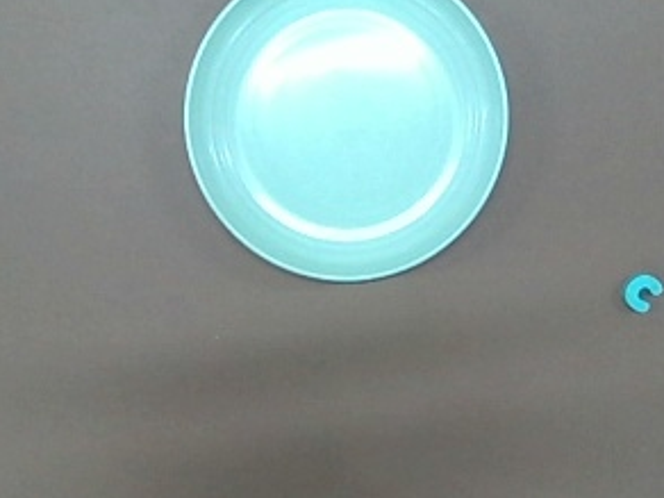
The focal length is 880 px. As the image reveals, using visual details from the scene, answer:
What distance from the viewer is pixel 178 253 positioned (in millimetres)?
574

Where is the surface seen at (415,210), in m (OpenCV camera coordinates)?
(0.053, -0.024, 0.565)

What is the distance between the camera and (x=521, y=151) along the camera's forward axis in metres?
0.57

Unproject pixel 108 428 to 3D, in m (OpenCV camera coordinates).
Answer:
(-0.150, 0.121, 0.587)

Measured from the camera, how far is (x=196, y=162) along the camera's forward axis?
54.2cm

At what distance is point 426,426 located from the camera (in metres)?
0.59

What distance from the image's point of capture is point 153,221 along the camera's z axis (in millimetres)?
571

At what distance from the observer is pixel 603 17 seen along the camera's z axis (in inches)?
22.05

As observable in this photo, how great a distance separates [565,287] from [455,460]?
0.451 ft

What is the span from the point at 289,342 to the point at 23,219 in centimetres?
19.0

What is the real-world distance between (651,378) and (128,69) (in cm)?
39.8

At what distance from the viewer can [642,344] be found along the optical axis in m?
0.59

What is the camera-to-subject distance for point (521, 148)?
0.57m

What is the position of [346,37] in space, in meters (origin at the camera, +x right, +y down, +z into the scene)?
(0.009, -0.131, 0.552)

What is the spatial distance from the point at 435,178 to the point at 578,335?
14.4 cm

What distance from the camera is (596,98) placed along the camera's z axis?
0.57 metres

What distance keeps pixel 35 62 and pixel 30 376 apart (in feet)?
0.67
